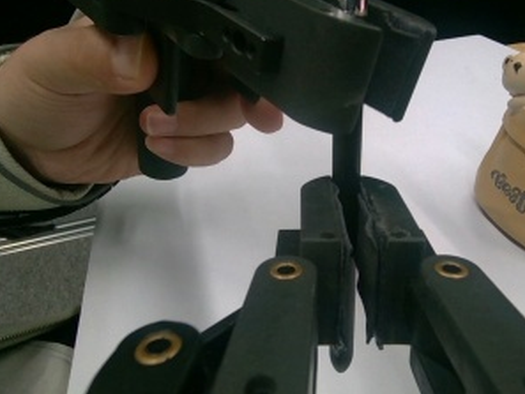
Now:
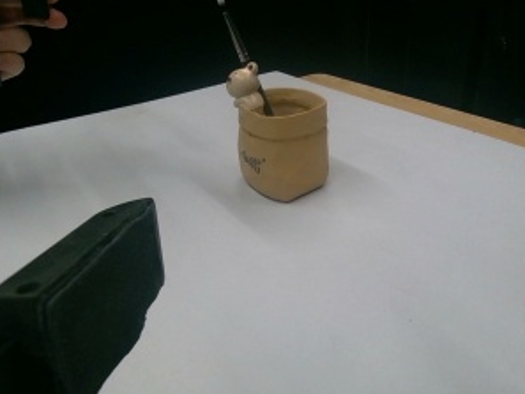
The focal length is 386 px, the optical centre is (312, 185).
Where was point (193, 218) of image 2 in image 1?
hidden
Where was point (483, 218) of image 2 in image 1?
out of view
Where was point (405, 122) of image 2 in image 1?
out of view
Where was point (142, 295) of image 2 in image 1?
on the gripper
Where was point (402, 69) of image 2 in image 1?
out of view
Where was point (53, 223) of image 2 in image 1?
[238, 217]
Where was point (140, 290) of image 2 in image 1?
on the gripper
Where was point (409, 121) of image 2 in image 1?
out of view
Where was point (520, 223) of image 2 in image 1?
out of view
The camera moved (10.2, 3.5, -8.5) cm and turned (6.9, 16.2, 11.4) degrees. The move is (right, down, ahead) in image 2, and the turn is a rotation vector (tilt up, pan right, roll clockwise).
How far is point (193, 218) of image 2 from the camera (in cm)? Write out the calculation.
In image 1: hidden, so can't triangulate
Depth: about 31.4 cm
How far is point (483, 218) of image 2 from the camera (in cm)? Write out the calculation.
In image 1: out of view, so can't triangulate
Depth: about 30.2 cm
